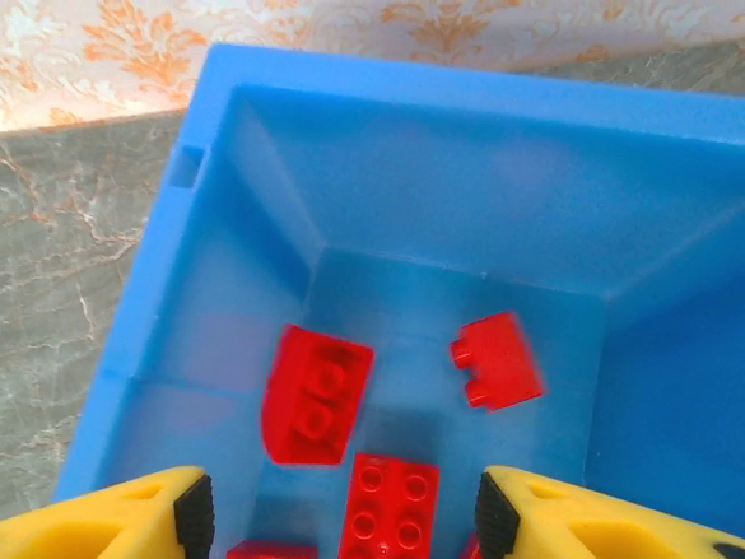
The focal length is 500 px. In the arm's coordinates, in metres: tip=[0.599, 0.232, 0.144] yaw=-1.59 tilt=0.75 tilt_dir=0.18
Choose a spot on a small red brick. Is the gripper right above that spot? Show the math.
Small red brick: at (497, 360)
Spot straight below the gripper: (389, 467)
Gap right in the picture: about 0.040 m
Gap up in the picture: about 0.037 m
Picture right, in the arm's axes = (cos(yaw), sin(yaw)) = (cos(-1.59), sin(-1.59)) = (-0.019, -1.000)
Picture up, in the arm's axes = (-sin(yaw), cos(yaw)) = (1.000, -0.019)
Move = gap right * picture right + gap up * picture up = 0.040 * (-0.019, -1.000) + 0.037 * (1.000, -0.019) = (0.036, -0.041) m
Target = tip + move = (0.599, 0.232) + (0.036, -0.041) = (0.635, 0.191) m
Length of the move = sqrt(0.036^2 + (-0.041)^2) = 0.055 m
Lined up (within 0.02 m)? 0.055 >= 0.02, so no
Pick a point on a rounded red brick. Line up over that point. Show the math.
Rounded red brick: at (319, 394)
Spot straight below the gripper: (389, 467)
Gap right in the picture: about -0.025 m
Gap up in the picture: about 0.027 m
Picture right, in the arm's axes = (cos(yaw), sin(yaw)) = (cos(-1.59), sin(-1.59)) = (-0.019, -1.000)
Picture up, in the arm's axes = (-sin(yaw), cos(yaw)) = (1.000, -0.019)
Move = gap right * picture right + gap up * picture up = -0.025 * (-0.019, -1.000) + 0.027 * (1.000, -0.019) = (0.027, 0.024) m
Target = tip + move = (0.599, 0.232) + (0.027, 0.024) = (0.626, 0.256) m
Length of the move = sqrt(0.027^2 + 0.024^2) = 0.036 m
Lined up before the move (within 0.02 m)? 0.036 >= 0.02, so no
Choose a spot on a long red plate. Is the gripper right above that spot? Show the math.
Long red plate: at (387, 527)
Spot straight below the gripper: (389, 467)
Gap right in the picture: about -0.001 m
Gap up in the picture: about -0.020 m
Picture right, in the arm's axes = (cos(yaw), sin(yaw)) = (cos(-1.59), sin(-1.59)) = (-0.019, -1.000)
Picture up, in the arm's axes = (-sin(yaw), cos(yaw)) = (1.000, -0.019)
Move = gap right * picture right + gap up * picture up = -0.001 * (-0.019, -1.000) + (-0.020) * (1.000, -0.019) = (-0.020, 0.001) m
Target = tip + move = (0.599, 0.232) + (-0.020, 0.001) = (0.579, 0.233) m
Length of the move = sqrt((-0.020)^2 + 0.001^2) = 0.02002 m
Lined up (within 0.02 m)? 0.02002 >= 0.02, so no
